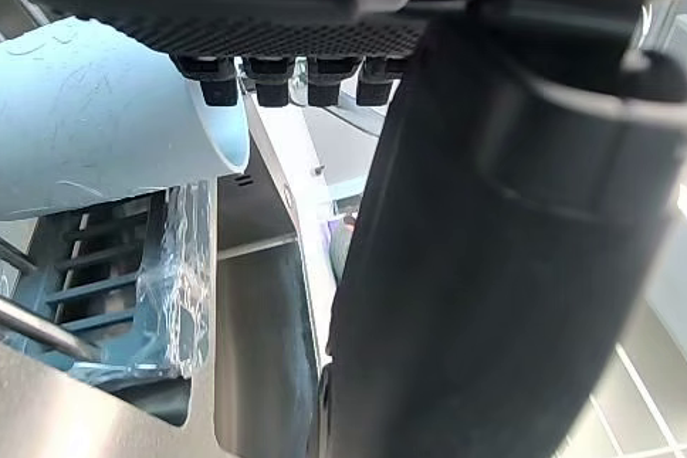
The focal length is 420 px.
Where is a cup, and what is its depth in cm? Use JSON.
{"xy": [58, 138], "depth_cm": 14.9}
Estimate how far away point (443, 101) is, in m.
0.053
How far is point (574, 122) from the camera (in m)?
0.045
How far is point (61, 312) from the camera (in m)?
0.193
